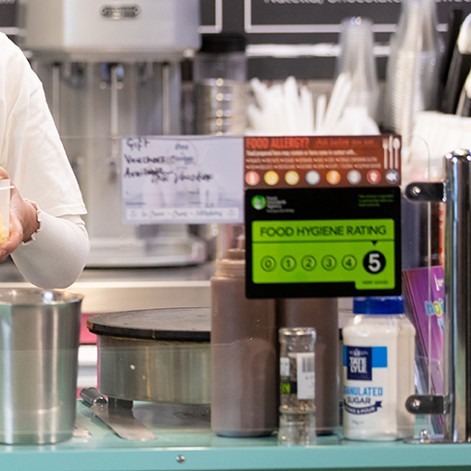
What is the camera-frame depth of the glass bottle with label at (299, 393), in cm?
365.4
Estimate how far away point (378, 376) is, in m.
3.658
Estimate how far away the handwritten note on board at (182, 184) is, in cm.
375.1
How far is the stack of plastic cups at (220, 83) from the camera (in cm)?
652.3
